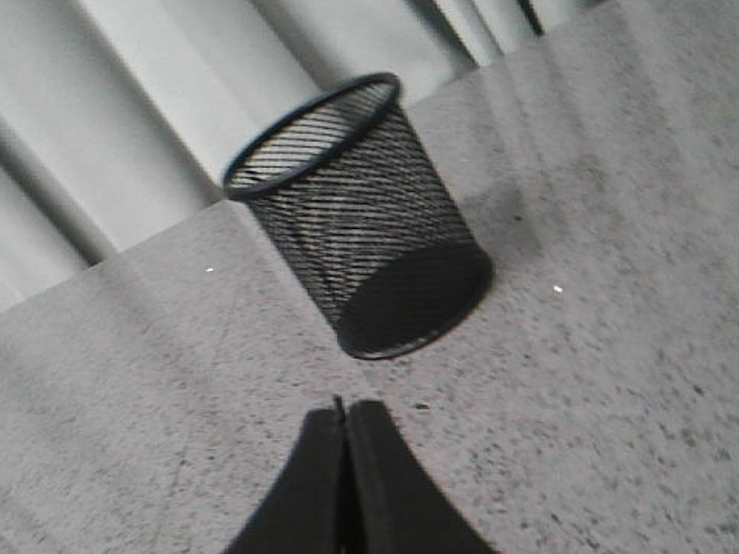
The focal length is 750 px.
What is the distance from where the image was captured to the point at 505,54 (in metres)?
0.581

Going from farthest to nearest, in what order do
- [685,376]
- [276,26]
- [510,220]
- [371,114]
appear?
[276,26] → [510,220] → [371,114] → [685,376]

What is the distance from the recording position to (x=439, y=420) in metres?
0.277

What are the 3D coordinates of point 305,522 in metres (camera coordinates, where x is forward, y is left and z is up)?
(0.080, 0.007, -0.026)

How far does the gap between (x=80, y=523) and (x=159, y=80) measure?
15.10 inches

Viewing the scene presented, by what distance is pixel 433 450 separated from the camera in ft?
0.876

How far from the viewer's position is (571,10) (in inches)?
22.51

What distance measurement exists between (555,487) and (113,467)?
23.3 centimetres

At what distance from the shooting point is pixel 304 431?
0.337 ft

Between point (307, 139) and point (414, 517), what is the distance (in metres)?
0.288

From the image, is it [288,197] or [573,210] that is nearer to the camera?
[288,197]

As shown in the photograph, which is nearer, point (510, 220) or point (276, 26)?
point (510, 220)

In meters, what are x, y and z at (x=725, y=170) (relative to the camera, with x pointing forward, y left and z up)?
(0.312, -0.144, 0.044)

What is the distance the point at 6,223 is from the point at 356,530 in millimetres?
680

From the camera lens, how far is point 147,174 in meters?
0.662

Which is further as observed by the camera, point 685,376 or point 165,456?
point 165,456

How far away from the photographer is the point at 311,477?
0.090 metres

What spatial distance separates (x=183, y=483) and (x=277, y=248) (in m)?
0.111

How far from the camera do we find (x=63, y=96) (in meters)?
0.622

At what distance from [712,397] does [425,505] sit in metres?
0.170

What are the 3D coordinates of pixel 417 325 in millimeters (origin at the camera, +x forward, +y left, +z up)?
(316, -20, -20)

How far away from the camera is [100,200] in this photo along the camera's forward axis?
668mm

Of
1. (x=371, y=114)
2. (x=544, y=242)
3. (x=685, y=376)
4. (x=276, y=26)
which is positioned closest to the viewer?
(x=685, y=376)
